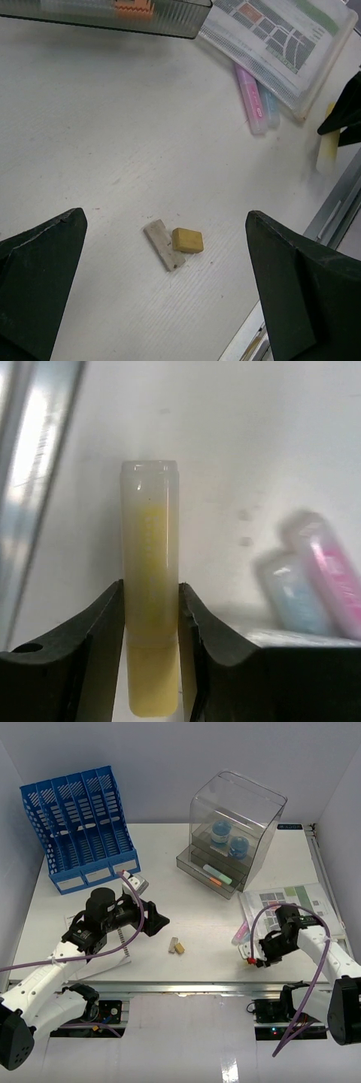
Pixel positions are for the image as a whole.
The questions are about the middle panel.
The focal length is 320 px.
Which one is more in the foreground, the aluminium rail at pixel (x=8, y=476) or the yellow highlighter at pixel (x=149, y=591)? yellow highlighter
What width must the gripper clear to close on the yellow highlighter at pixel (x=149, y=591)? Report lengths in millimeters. 23
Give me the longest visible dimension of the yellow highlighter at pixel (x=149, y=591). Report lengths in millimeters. 113
